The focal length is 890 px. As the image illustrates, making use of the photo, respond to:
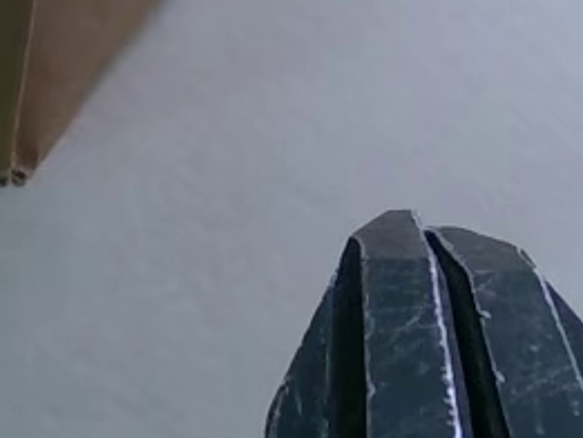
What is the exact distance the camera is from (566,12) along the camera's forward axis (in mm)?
177

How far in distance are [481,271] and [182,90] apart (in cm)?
10.3

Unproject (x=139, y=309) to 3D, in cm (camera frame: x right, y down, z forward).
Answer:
(-2.5, 1.5, 15.0)

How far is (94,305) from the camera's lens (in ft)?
0.493

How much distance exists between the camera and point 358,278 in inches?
3.00

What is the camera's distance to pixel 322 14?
175mm

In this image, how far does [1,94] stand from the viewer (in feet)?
0.495

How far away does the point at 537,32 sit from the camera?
0.174 meters

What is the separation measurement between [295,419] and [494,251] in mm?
24

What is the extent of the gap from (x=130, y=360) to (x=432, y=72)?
7.8cm

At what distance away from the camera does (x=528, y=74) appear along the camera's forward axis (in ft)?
0.557

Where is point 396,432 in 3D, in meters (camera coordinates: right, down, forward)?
(0.007, 0.015, 0.063)

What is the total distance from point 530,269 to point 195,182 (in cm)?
9.2

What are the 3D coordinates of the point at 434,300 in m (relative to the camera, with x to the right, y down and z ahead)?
(0.012, 0.007, 0.074)

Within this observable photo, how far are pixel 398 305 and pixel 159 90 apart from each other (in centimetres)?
10.5

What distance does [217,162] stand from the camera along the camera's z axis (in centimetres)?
16.1

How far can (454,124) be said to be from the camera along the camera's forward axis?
16.5 centimetres
